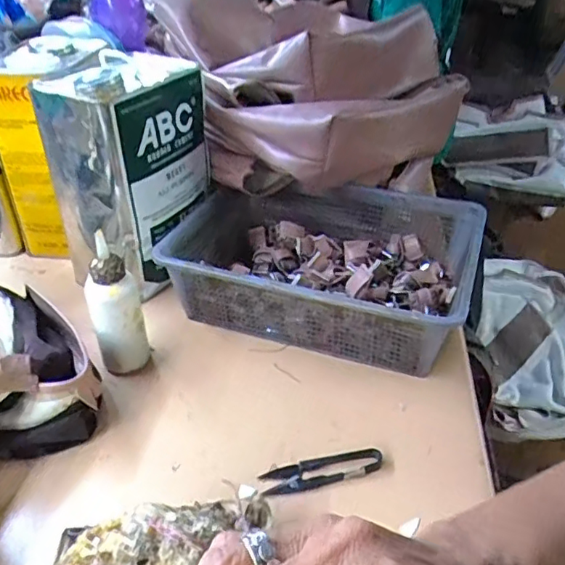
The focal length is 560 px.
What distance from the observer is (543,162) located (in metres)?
1.686

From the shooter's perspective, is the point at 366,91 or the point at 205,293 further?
the point at 366,91

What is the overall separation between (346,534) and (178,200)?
1.649ft

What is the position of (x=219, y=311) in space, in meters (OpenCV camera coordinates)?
(-0.066, 0.031, 0.585)

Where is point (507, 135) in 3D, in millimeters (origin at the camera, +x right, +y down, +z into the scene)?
(702, -458, 1742)

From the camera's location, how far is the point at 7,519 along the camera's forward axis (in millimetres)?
425

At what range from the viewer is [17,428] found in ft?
1.479

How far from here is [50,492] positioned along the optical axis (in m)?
0.443

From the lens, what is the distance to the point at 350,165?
0.694 m

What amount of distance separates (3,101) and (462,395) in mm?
556

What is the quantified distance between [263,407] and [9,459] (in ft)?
0.700

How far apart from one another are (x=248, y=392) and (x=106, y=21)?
66.3cm

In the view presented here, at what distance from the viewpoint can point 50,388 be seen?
444 millimetres

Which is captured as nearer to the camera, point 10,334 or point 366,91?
point 10,334

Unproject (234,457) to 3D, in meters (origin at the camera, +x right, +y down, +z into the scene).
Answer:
(-0.040, 0.143, 0.460)

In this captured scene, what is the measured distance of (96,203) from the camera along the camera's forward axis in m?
0.570

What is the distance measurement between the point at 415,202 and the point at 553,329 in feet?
2.213

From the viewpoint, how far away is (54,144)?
0.563 metres

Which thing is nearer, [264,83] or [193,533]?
[193,533]

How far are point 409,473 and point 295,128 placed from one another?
35.5 cm

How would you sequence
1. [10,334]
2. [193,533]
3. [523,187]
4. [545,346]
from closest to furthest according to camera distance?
[193,533] < [10,334] < [545,346] < [523,187]

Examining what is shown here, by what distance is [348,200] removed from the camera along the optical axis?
2.216 feet

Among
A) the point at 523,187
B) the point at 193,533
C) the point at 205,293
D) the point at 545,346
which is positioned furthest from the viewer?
the point at 523,187
